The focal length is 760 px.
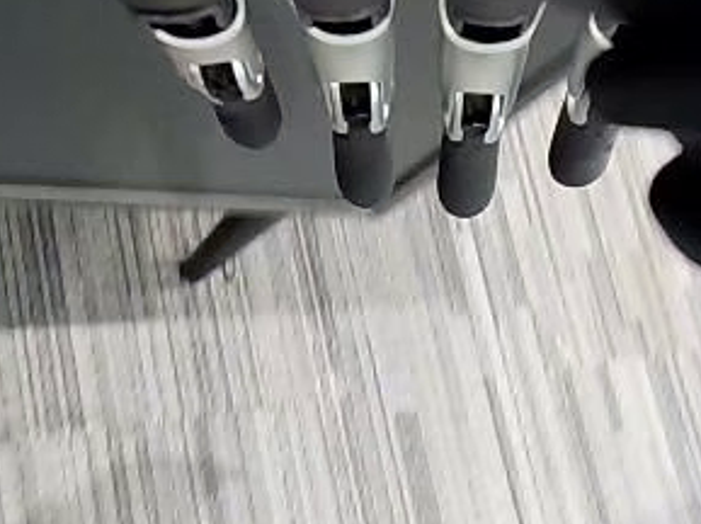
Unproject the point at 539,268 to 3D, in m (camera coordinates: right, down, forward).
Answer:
(0.242, 0.007, 0.947)

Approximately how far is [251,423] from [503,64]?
1.934 ft

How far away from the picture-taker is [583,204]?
1029 mm

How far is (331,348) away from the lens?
0.762 m

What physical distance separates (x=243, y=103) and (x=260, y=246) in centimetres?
60.3

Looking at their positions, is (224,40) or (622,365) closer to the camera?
(224,40)

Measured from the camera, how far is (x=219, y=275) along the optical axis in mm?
735

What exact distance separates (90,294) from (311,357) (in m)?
0.205

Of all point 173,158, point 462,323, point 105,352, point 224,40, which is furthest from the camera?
point 462,323

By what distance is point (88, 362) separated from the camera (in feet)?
2.121

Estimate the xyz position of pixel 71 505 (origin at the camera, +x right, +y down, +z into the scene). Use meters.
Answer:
(-0.212, 0.188, 0.600)

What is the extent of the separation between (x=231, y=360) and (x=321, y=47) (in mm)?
589

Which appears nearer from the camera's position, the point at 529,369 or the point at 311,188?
the point at 311,188

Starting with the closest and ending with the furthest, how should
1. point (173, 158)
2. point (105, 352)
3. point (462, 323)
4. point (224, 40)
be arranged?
point (224, 40) → point (173, 158) → point (105, 352) → point (462, 323)

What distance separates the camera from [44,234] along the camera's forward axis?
67.1 centimetres

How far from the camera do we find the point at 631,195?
3.569 feet

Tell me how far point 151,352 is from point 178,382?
0.034m

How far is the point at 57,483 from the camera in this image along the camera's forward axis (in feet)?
1.973

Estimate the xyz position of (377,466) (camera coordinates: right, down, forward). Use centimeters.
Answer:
(2.6, 20.3, 73.5)

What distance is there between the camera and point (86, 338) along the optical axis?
653 millimetres

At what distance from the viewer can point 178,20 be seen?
139 millimetres

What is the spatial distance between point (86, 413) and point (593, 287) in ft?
2.114
